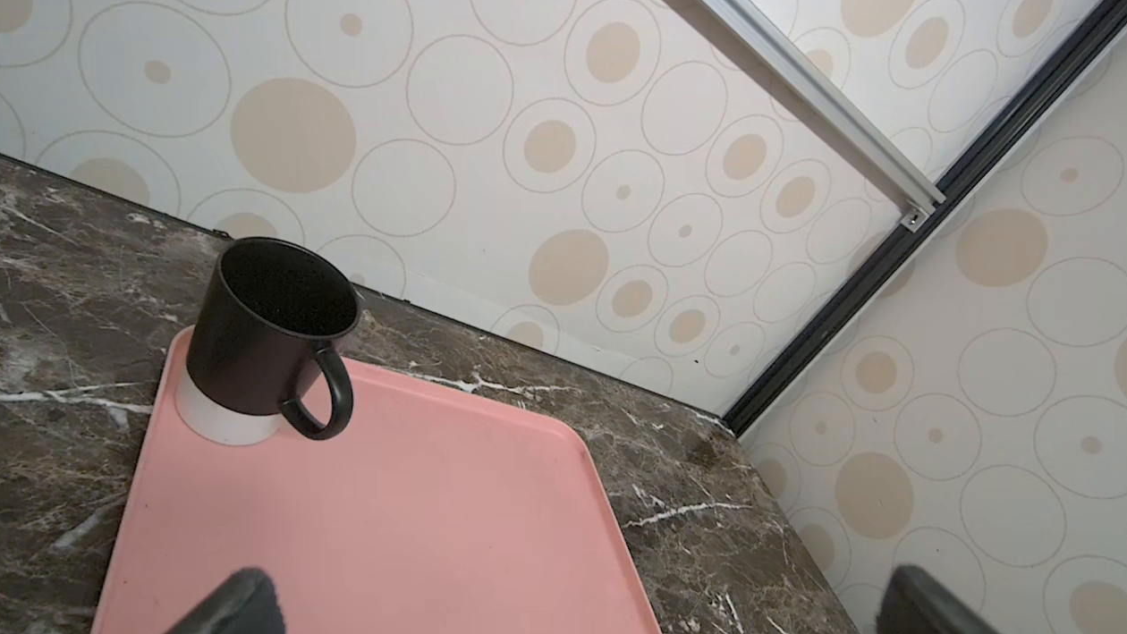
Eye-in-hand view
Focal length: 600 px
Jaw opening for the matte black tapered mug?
about 0.082 meters
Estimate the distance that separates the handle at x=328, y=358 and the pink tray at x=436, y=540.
about 0.154 meters
